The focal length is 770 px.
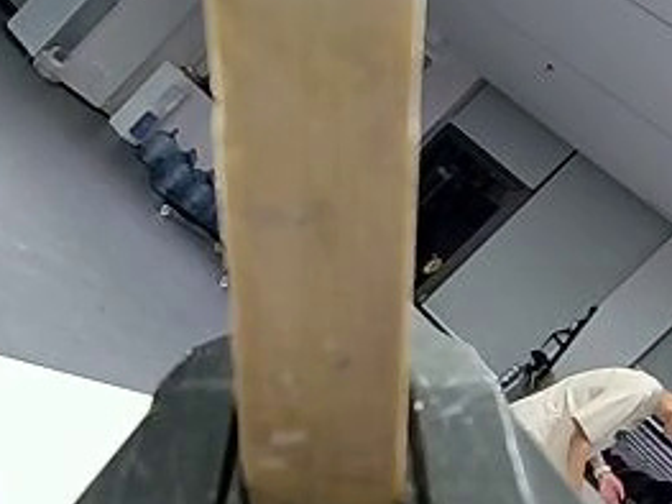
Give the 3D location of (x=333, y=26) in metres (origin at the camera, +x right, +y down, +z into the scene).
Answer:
(0.000, -0.016, 0.057)

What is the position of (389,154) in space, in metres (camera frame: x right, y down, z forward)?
(0.004, -0.007, 0.058)

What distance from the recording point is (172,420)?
72 millimetres

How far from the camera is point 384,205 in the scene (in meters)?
0.058

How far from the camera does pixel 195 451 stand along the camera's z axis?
0.224 feet

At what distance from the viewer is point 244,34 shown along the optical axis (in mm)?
57

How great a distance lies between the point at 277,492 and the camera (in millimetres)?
64

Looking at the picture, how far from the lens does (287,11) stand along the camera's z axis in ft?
0.187

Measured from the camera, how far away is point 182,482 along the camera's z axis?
0.065 m

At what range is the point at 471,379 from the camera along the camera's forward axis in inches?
2.90

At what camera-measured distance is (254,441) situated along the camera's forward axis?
0.063m
